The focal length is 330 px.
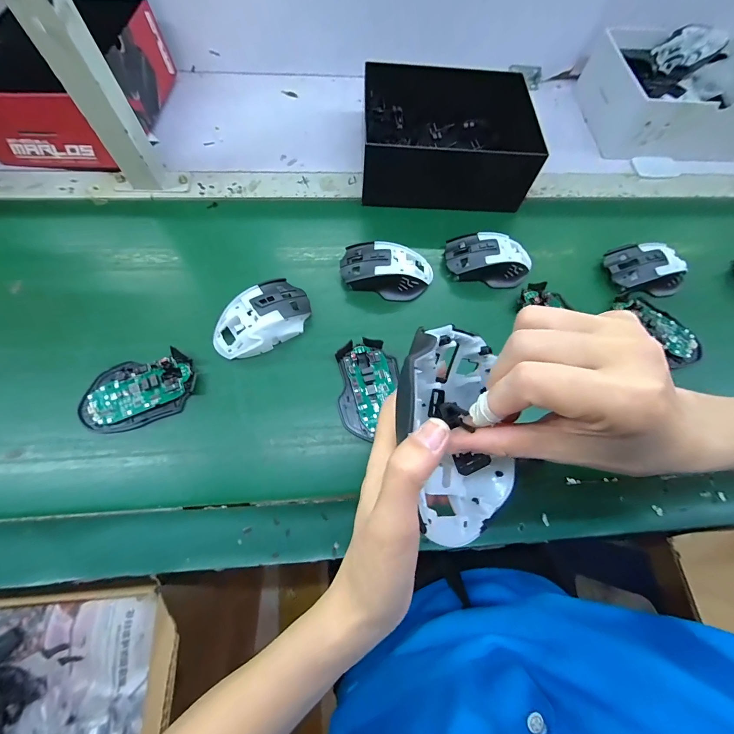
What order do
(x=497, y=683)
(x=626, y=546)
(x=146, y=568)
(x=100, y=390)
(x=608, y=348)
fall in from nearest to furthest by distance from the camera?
1. (x=608, y=348)
2. (x=497, y=683)
3. (x=146, y=568)
4. (x=100, y=390)
5. (x=626, y=546)

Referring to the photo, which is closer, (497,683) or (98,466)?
(497,683)

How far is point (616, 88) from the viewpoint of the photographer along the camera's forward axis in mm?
516

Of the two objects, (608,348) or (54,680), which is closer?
(608,348)

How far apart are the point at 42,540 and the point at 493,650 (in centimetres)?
39.6

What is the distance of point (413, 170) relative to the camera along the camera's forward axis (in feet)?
1.432

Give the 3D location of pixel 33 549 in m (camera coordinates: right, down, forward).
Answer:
(-0.299, 0.164, 0.300)

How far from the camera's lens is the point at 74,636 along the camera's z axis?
44.2 centimetres

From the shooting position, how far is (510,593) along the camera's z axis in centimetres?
40.3

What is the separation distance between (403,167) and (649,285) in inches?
14.14

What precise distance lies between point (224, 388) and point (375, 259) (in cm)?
22.8

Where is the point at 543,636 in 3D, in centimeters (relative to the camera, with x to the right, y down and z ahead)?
(12.9, 19.6, 24.3)

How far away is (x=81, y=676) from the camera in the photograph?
1.461ft

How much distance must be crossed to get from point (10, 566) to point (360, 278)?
42.9 centimetres

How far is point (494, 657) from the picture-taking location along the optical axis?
0.240 m

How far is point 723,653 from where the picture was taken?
0.192 meters

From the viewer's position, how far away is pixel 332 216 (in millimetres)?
484

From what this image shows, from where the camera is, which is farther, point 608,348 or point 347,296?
point 347,296

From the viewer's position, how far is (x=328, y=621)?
6.58 inches

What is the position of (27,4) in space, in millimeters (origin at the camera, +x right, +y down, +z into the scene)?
(-293, -312, 288)

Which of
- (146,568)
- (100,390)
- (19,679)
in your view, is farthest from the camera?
(19,679)

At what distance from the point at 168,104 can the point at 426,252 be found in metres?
0.487

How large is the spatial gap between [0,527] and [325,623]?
34.4cm
